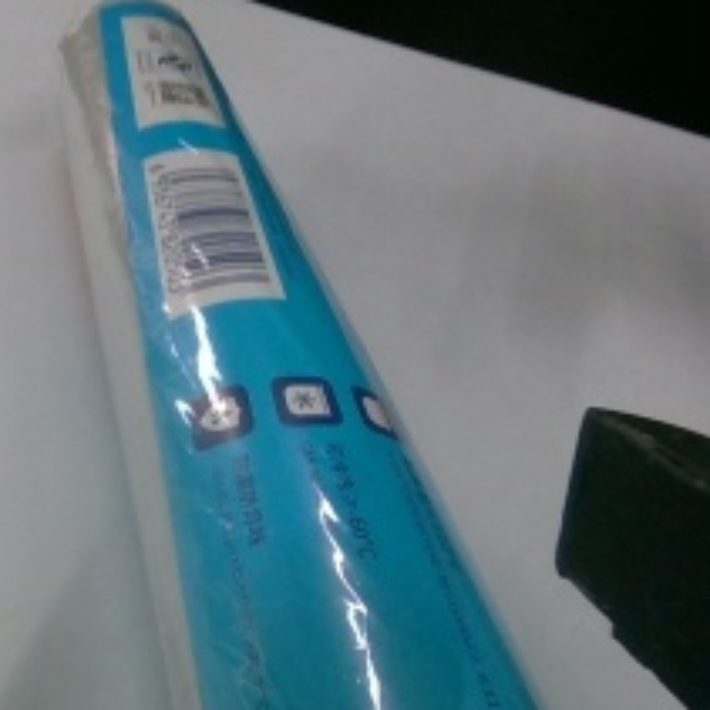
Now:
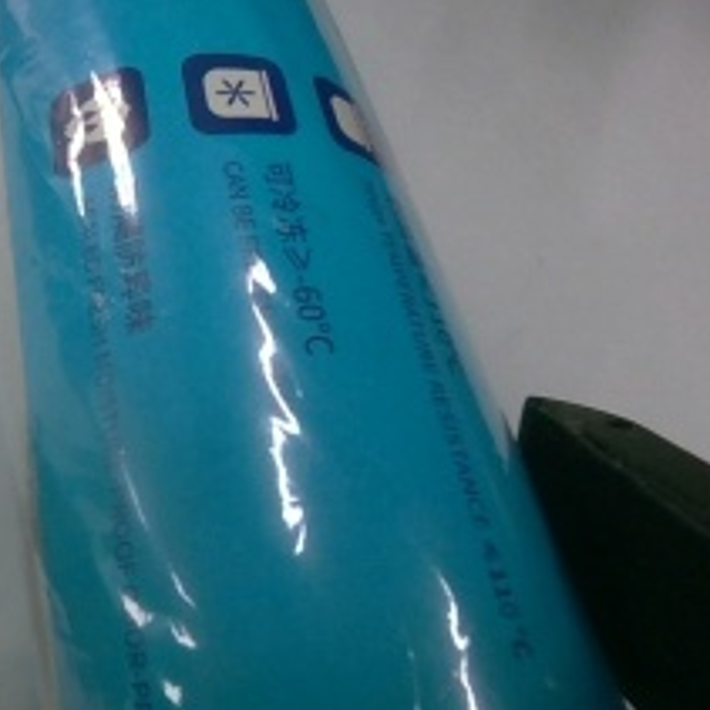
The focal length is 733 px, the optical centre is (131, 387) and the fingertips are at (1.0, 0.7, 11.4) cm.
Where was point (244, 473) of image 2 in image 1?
[333, 634]
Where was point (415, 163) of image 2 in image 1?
[425, 428]
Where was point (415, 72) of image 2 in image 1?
[421, 361]
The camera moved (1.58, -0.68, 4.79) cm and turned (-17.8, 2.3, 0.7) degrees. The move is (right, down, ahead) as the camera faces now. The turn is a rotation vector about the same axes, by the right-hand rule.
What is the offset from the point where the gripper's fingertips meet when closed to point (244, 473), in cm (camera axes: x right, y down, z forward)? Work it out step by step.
In image 1: (333, 634)
Lens distortion: small
With the camera's turn undone = (333, 634) rotated by (17.8, -2.3, -0.7) degrees = (293, 394)
Disparity in y = 394 - 473 = -79 px
Pixels from centre = 394 - 387 = 7 px
Depth = (focal length * move down - pixels from centre * move ahead) / disparity = (733 * (-0.68) - 7 * 4.79) / (-79) = (-498.44 - 33.53) / (-79) = -531.97 / (-79) = 6.7 cm
Right of the camera = (x - centre x) * depth / focal length = (244 - 131) * 6.7 / 733 = 1.0 cm
Down from the camera = (y - centre y) * depth / focal length = (473 - 387) * 6.7 / 733 = 0.8 cm
From the fingertips = (right, down, depth) - fingertips = (1.0, 0.8, 6.7) - (1.0, 0.7, 11.4) = (0.0, 0.1, -4.7) cm
Between the fingers? maybe
